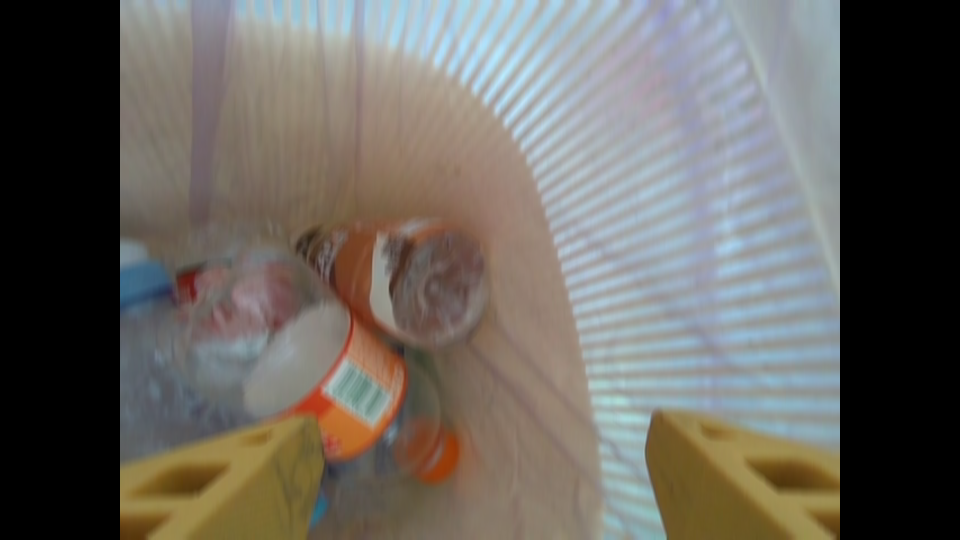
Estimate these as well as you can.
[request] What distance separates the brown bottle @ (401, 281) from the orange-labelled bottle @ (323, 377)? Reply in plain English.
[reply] The 3D distance between the brown bottle @ (401, 281) and the orange-labelled bottle @ (323, 377) comes to 4.9 cm.
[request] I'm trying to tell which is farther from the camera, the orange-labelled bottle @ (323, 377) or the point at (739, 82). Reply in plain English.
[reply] Checking the orange-labelled bottle @ (323, 377) against the point at (739, 82), the farther from the camera turns out to be the orange-labelled bottle @ (323, 377).
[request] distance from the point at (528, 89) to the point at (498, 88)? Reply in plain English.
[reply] In the real scene, the point at (528, 89) and the point at (498, 88) are separated by 1.3 cm, point to point.
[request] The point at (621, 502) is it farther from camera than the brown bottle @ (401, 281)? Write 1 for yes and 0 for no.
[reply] 0
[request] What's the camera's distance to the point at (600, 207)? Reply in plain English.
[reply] From where the picture was taken, the point at (600, 207) is about 14.0 cm away.
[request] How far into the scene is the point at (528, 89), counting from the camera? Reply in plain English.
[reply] The point at (528, 89) lies at roughly 14.9 cm from the camera.
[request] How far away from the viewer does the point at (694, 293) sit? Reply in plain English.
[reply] Seen from the camera, the point at (694, 293) lies at a depth of 11.6 cm.
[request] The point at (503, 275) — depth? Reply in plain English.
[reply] The point at (503, 275) appears at a camera distance of 20.2 cm.
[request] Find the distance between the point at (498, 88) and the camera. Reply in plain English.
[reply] The point at (498, 88) has a depth from the camera of 15.8 cm.
